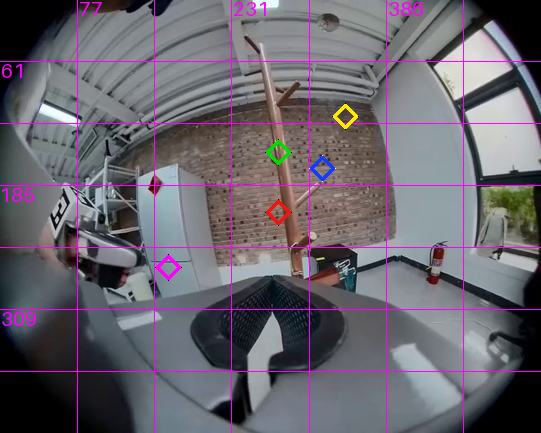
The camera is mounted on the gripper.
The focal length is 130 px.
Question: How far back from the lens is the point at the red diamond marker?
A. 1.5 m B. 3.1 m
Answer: A. 1.5 m

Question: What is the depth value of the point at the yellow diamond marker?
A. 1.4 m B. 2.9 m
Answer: A. 1.4 m

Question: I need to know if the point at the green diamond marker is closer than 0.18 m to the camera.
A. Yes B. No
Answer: B. No

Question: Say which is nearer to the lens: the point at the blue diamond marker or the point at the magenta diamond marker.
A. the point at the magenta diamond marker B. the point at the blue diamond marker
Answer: A. the point at the magenta diamond marker

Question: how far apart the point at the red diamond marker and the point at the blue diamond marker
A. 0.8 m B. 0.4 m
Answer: A. 0.8 m

